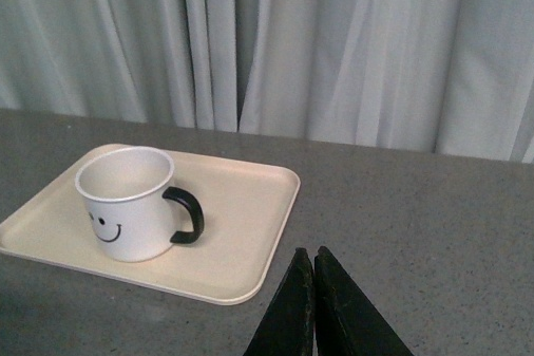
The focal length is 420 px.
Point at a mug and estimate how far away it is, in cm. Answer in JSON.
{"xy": [122, 233], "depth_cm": 39.7}
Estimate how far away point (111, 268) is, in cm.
41.9
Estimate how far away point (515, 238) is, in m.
0.46
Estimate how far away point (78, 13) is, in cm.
63.5
